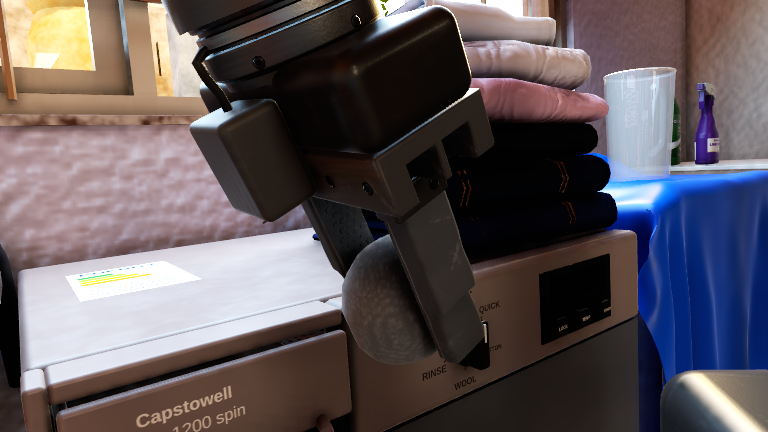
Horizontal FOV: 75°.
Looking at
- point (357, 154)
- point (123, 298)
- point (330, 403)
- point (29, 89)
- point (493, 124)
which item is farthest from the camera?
point (29, 89)

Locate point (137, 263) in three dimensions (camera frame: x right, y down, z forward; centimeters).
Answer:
(-29.2, 5.6, 59.3)

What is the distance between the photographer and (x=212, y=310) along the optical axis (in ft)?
1.20

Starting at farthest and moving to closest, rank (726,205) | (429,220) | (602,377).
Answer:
1. (726,205)
2. (602,377)
3. (429,220)

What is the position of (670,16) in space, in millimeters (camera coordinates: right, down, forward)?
(935, -651, 1633)

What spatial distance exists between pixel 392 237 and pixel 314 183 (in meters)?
0.04

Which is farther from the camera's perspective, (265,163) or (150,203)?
(150,203)

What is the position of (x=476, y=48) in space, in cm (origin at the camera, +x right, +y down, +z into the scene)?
(9.2, -16.6, 49.7)

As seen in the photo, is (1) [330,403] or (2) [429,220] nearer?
(2) [429,220]

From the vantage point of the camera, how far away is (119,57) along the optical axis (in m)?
0.72

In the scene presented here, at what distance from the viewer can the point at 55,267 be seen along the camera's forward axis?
1.984 ft

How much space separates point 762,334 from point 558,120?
643 mm

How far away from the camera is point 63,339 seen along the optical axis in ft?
1.05

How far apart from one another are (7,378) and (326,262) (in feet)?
1.47

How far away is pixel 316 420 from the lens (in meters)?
0.33

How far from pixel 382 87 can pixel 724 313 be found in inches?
34.52

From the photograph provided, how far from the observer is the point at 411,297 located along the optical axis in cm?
20.3

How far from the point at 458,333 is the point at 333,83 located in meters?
0.12

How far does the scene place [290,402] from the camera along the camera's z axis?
319 millimetres

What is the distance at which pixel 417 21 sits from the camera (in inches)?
5.49

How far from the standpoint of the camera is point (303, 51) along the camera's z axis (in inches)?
5.80

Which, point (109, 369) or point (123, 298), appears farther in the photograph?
point (123, 298)

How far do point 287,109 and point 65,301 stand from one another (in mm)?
375
